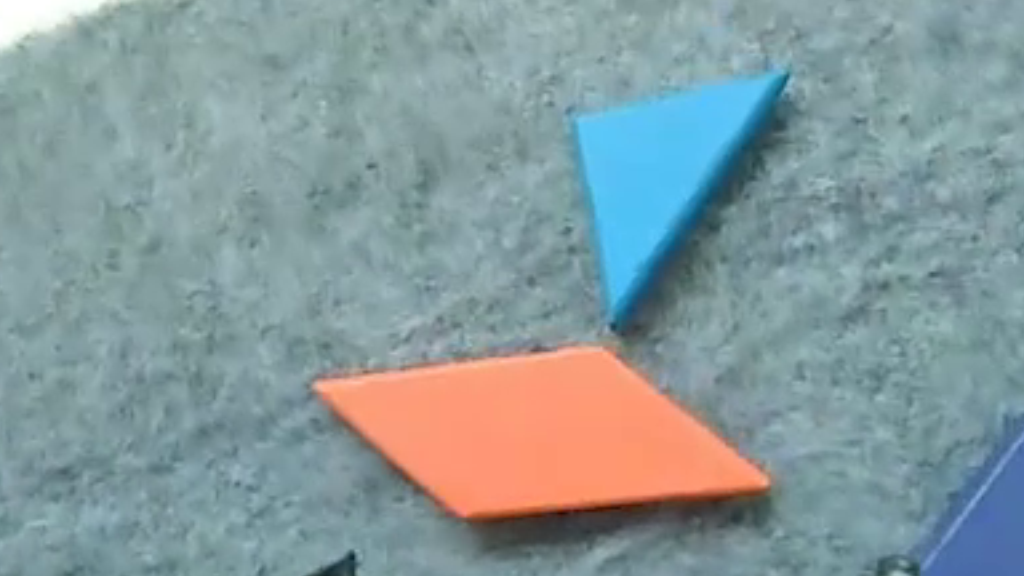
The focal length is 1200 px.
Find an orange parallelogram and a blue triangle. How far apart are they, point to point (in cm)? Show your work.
Orange parallelogram: at (545, 433), depth: about 19.8 cm
Blue triangle: at (657, 158), depth: about 19.8 cm
Difference across the image: about 4.9 cm
Depth difference = 19.8 - 19.8 = 0.0 cm
Distance = sqrt(difference across the image^2 + depth difference^2) = sqrt(4.9^2 + 0.0^2) = 4.9 cm
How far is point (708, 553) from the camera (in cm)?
19.8
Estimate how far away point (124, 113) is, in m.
0.235
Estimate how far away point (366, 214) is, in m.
0.220
